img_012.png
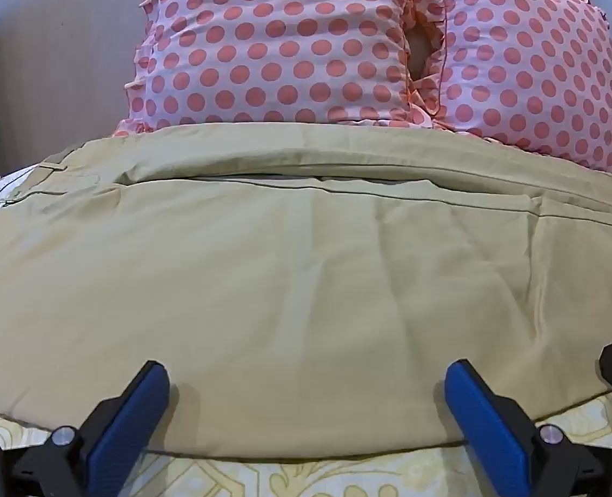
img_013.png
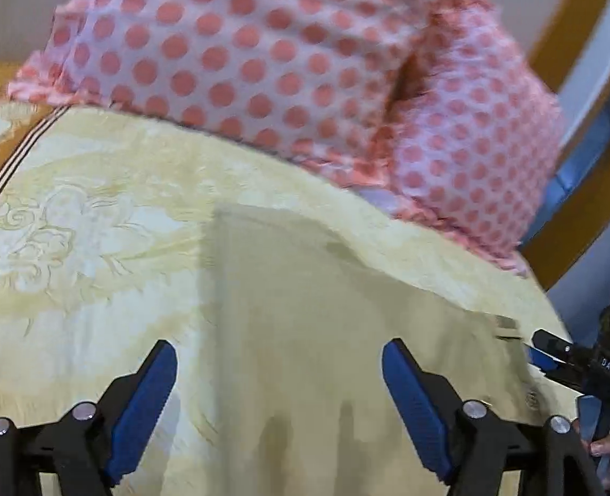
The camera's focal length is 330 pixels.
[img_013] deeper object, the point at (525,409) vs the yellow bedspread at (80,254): The point at (525,409)
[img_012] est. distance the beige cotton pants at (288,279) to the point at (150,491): 11.6 cm
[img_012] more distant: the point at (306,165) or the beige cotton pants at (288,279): The point at (306,165)
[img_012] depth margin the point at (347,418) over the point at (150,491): 2.7 cm
